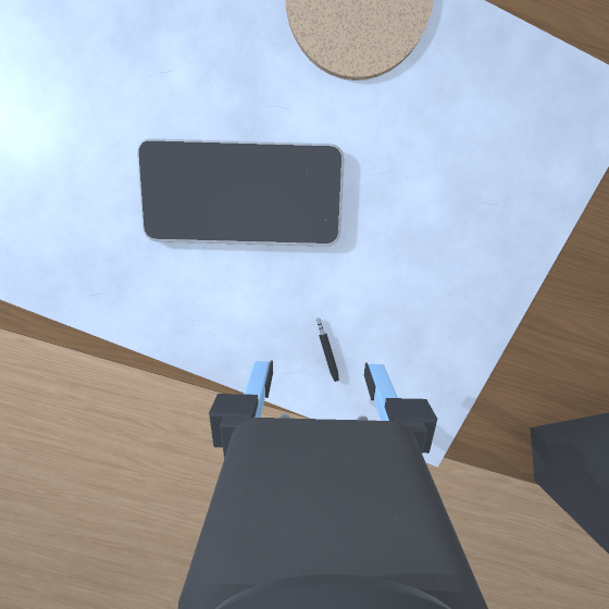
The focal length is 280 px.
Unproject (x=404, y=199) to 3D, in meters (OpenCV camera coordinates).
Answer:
(0.075, -0.079, 0.213)

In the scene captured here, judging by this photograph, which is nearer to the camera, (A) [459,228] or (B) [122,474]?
(A) [459,228]

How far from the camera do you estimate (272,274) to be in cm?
22.2

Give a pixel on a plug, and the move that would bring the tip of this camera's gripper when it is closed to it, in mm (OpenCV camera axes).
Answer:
(327, 351), offset (9, -4, 41)

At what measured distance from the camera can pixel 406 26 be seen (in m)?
0.19

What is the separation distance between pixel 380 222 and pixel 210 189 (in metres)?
0.13

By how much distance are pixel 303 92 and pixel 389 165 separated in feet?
0.26

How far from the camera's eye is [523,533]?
1073 mm

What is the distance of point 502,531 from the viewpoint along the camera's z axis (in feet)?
3.52

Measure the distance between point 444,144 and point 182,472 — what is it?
1.22 metres

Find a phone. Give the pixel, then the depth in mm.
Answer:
(240, 191), 204 mm

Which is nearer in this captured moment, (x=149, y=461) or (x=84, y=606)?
(x=149, y=461)

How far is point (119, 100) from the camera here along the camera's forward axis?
200 millimetres

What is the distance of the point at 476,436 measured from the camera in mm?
248

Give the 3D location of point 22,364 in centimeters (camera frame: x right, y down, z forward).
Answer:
(-94.6, 20.2, 95.0)

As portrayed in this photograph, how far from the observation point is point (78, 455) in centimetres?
101.0

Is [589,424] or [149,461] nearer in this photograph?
[589,424]

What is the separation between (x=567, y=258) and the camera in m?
0.22

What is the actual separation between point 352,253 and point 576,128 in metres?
0.18
